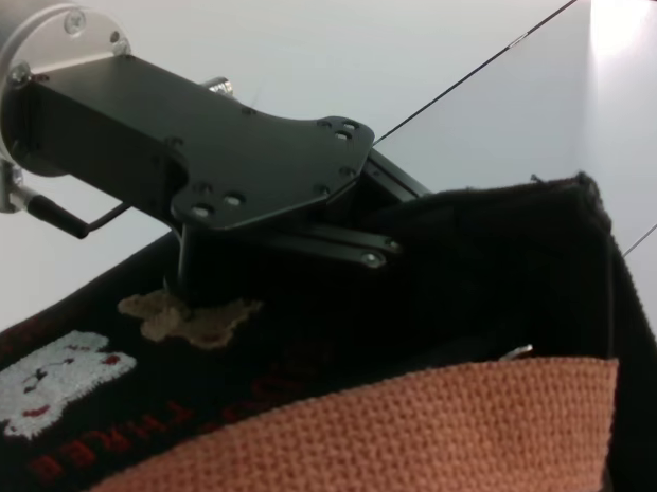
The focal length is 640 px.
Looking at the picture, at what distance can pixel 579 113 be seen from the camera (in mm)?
854

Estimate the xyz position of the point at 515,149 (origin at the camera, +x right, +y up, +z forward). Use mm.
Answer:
(240, 124, 824)

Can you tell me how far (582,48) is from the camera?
88.3cm

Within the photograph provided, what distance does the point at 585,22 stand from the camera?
0.892 metres

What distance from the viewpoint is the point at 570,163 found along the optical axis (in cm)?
82.8

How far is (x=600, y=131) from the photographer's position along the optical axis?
84.6cm

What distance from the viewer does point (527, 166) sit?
0.821 m

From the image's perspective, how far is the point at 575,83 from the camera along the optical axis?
0.869m

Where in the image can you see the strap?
[411,424]

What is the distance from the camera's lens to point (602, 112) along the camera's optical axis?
2.814 feet
